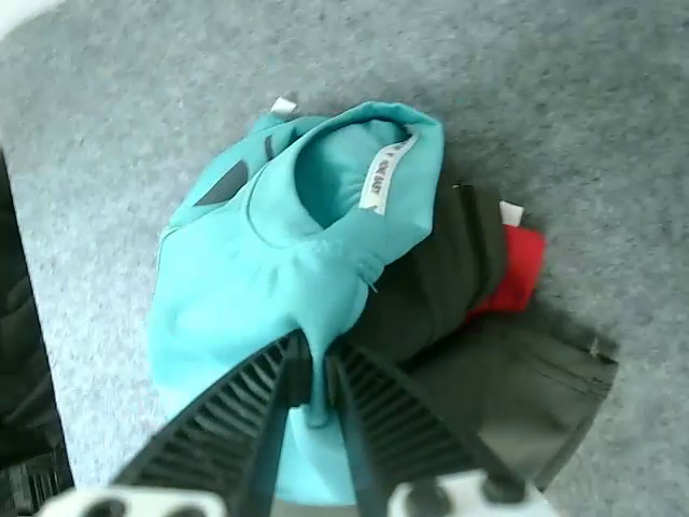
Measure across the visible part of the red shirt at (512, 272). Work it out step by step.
True size ~ 4.5 cm
Opposite edges: (497, 311), (531, 229)
Apparent size = sqrt((531 - 497)**2 + (311 - 229)**2) = 89 px
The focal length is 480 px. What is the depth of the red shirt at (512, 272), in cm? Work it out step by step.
Depth = focal length * true size / apparent size = 480 * 4.5 / 89 = 24.3 cm
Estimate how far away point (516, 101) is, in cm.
26.2
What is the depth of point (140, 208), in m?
0.373
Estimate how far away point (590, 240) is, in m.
0.249
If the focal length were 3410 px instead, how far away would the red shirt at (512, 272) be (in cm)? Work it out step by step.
Depth = focal length * true size / apparent size = 3410 * 4.5 / 89 = 172.4 cm
